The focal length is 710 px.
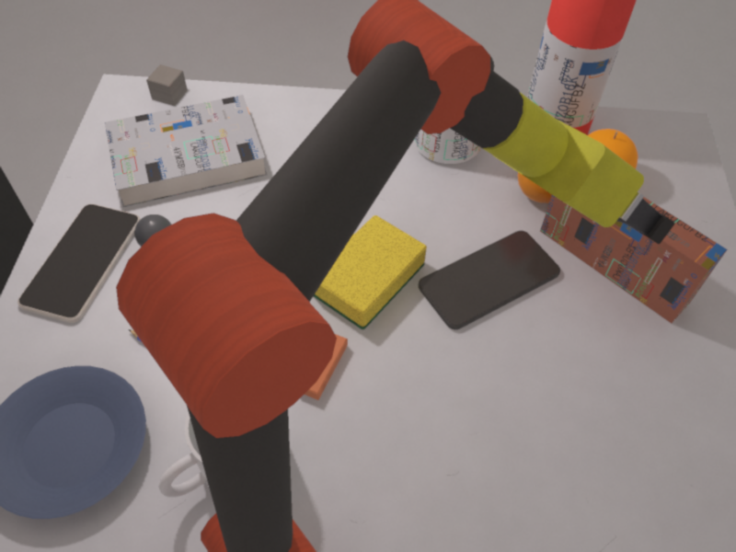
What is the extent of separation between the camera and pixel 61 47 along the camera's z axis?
2191 mm

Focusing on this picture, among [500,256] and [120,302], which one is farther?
[500,256]

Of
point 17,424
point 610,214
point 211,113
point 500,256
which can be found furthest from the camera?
point 211,113

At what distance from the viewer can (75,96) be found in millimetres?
2060

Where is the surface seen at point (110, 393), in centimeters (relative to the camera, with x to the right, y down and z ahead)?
(-24.9, 11.4, 68.4)

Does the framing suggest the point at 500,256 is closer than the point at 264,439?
No

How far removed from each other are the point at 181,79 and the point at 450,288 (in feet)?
1.535

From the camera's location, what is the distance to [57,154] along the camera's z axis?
1921 millimetres

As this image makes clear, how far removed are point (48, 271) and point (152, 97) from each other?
0.980ft

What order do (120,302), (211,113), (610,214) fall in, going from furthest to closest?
(211,113), (610,214), (120,302)

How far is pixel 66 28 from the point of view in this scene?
224.6 cm

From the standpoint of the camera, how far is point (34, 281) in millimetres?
764

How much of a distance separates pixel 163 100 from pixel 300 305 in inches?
31.15

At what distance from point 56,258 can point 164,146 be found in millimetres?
184

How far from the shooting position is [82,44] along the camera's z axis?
2.201 meters

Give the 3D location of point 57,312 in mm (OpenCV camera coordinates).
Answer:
(-327, 38, 742)

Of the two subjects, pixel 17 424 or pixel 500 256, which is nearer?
pixel 17 424

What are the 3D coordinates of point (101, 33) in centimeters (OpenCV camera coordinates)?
(-84.5, -76.9, 223.6)

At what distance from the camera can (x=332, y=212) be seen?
10.89 inches

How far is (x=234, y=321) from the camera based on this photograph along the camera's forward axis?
221 mm

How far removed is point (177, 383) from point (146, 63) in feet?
6.993

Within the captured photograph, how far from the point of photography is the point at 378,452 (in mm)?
667

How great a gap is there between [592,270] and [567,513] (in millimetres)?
282
